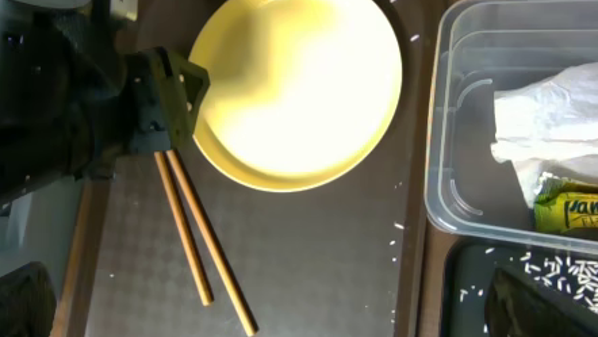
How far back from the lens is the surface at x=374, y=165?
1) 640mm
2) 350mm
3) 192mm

2

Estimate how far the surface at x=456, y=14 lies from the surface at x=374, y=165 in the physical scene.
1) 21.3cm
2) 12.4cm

2

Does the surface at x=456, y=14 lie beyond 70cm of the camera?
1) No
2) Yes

1

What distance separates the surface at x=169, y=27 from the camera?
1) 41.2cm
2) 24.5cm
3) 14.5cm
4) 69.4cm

1

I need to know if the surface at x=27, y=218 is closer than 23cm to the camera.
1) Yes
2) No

2

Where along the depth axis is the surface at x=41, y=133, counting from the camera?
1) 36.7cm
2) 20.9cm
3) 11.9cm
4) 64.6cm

2

